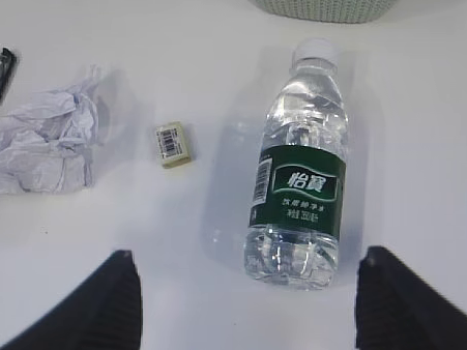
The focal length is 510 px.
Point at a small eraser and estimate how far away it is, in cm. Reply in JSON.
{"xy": [170, 135], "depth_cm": 39.0}
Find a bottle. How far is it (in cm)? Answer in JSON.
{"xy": [292, 251], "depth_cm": 30.5}
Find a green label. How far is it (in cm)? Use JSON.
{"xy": [299, 188], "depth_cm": 31.5}
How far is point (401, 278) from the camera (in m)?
0.099
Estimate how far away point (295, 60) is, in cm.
37.8
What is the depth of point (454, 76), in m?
0.396
